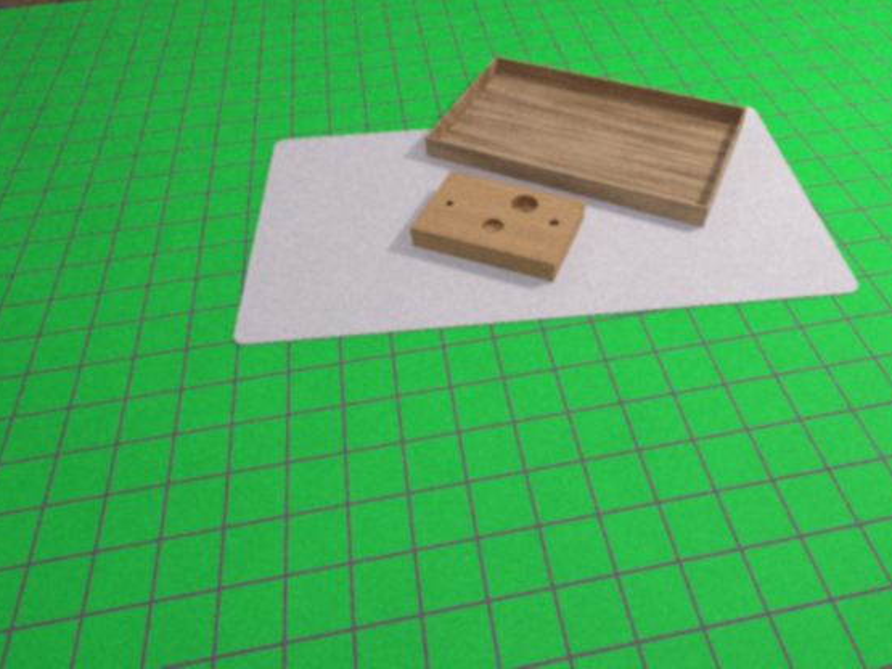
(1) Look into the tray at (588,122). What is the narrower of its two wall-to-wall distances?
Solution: 13.2 centimetres
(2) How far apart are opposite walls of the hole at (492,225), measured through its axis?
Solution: 1.5 centimetres
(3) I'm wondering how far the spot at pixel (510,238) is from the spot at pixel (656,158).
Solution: 15.6 centimetres
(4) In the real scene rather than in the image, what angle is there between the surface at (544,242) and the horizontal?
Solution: 0 degrees
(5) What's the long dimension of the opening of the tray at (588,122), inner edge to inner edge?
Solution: 21.8 centimetres
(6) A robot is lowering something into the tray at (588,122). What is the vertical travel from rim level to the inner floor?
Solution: 1.5 centimetres
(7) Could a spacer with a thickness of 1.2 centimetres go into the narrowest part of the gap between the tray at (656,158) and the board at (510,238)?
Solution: Yes
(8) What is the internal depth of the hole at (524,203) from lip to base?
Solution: 1.0 centimetres
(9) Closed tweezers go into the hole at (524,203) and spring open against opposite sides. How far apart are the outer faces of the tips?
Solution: 1.9 centimetres
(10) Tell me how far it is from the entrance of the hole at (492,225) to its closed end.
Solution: 0.5 centimetres
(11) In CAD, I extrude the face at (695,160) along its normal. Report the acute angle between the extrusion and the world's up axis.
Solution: 0 degrees
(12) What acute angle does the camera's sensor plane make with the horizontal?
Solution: 40 degrees
